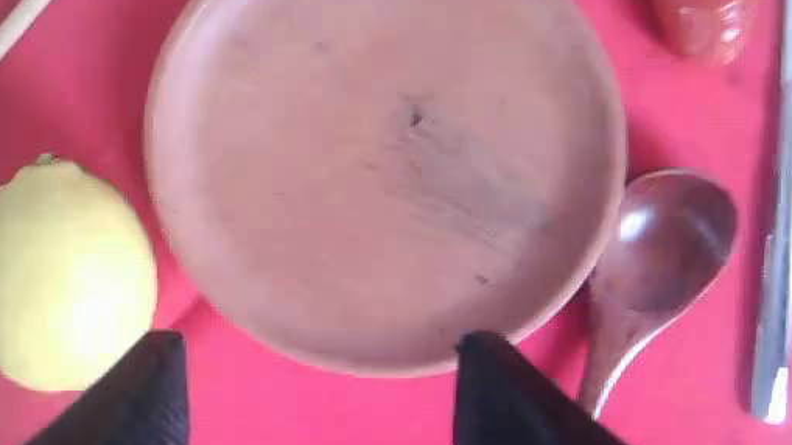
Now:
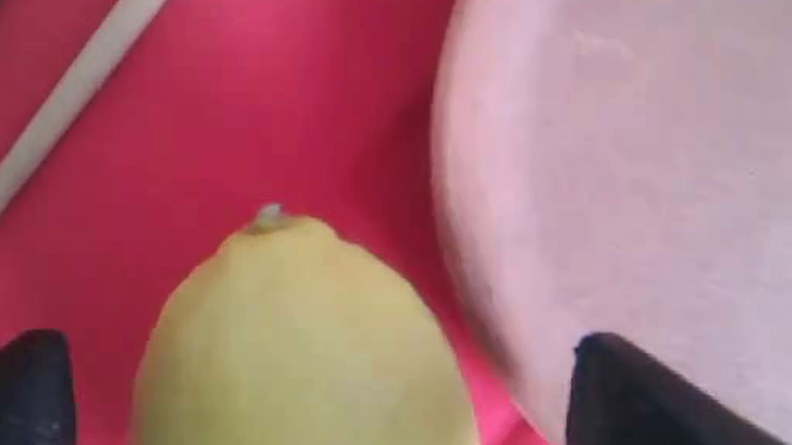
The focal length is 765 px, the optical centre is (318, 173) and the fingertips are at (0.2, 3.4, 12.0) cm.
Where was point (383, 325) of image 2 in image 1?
[99, 222]
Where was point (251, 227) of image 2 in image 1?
[34, 163]
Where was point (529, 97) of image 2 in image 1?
[202, 112]
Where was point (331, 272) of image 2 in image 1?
[70, 190]
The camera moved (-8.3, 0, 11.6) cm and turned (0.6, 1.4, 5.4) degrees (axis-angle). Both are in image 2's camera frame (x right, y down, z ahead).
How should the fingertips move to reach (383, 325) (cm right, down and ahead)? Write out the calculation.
Same point in image 1: (99, 222)
Lens distortion: small
With the camera's turn undone = (99, 222) rotated by (-0.6, -1.4, -5.4) degrees = (84, 252)
Parallax in x = 84 - 383 = -299 px
Pixels from centre = 84 - 318 = -234 px
Depth = (focal length * move right - pixels from centre * move ahead) / parallax = (765 * (-8.3) - (-234) * 11.6) / (-299) = (-6349.5 - (-2714.4)) / (-299) = -3635.1 / (-299) = 12.2 cm
Right of the camera = (x - centre x) * depth / focal length = (383 - 318) * 12.2 / 765 = 1.0 cm
Down from the camera = (y - centre y) * depth / focal length = (325 - 173) * 12.2 / 765 = 2.4 cm
From the fingertips = (right, down, depth) - fingertips = (1.0, 2.4, 12.2) - (0.2, 3.4, 12.0) = (0.8, -1.0, 0.2) cm
Is that point where the fingertips would close? maybe
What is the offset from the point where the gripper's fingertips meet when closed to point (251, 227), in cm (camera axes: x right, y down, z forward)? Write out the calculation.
Same point in image 1: (34, 163)
Lens distortion: small
With the camera's turn undone = (34, 163) rotated by (-0.6, -1.4, -5.4) degrees = (13, 199)
Parallax in x = 13 - 251 = -238 px
Pixels from centre = 13 - 318 = -305 px
Depth = (focal length * move right - pixels from centre * move ahead) / parallax = (765 * (-8.3) - (-305) * 11.6) / (-238) = (-6349.5 - (-3538)) / (-238) = -2811.5 / (-238) = 11.8 cm
Right of the camera = (x - centre x) * depth / focal length = (251 - 318) * 11.8 / 765 = -1.0 cm
Down from the camera = (y - centre y) * depth / focal length = (227 - 173) * 11.8 / 765 = 0.8 cm
From the fingertips = (right, down, depth) - fingertips = (-1.0, 0.8, 11.8) - (0.2, 3.4, 12.0) = (-1.2, -2.6, -0.2) cm
Is that point where the fingertips would close? no
